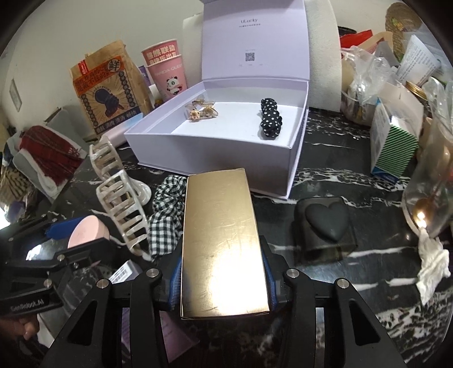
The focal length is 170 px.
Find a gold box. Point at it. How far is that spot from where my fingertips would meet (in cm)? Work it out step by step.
Where the fingertips would meet: pixel (224, 241), depth ~ 12.9 cm
Gold box: pixel (222, 277), depth ~ 8.0 cm
Forward = object depth - fingertip depth = 8.0 - 12.9 = -4.9 cm
Right of the fingertips ~ -0.1 cm
Down from the fingertips ~ 0.6 cm
Straight-line distance = sqrt(forward**2 + right**2 + down**2) = sqrt((-4.9)**2 + (-0.1)**2 + 0.6**2) = 4.9 cm
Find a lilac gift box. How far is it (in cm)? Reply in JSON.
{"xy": [172, 142], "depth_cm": 17.6}
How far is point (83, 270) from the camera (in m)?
0.144
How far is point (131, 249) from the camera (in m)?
0.138
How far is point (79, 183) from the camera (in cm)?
27.6
